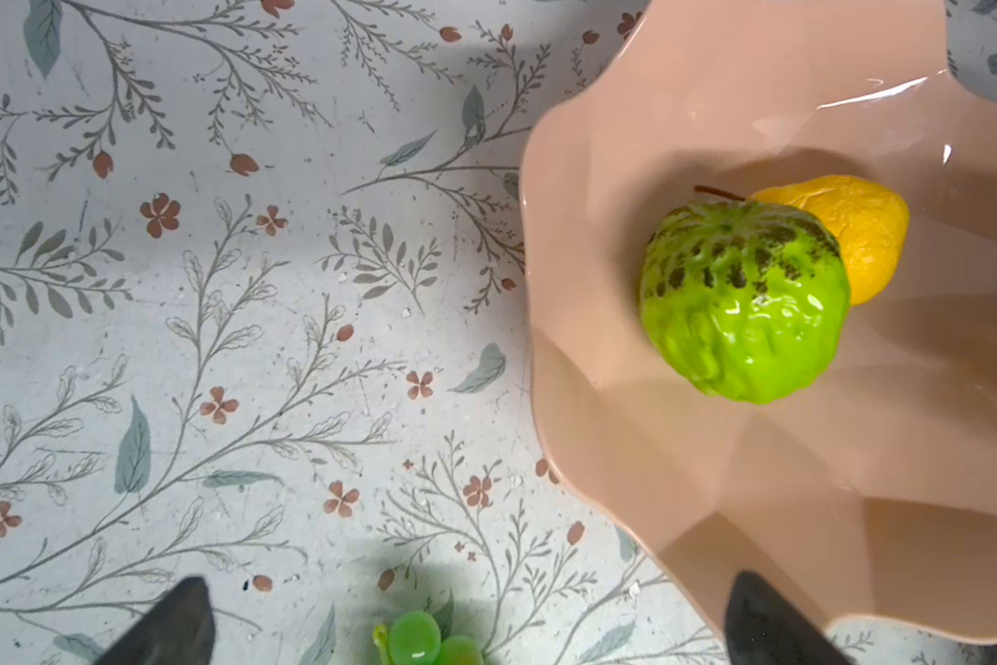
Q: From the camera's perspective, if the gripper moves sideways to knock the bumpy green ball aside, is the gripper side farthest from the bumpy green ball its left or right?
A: left
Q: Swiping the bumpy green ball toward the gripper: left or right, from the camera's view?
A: left
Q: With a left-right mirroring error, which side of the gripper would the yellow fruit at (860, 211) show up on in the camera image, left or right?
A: left
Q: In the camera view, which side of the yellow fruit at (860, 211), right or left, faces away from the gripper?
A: right
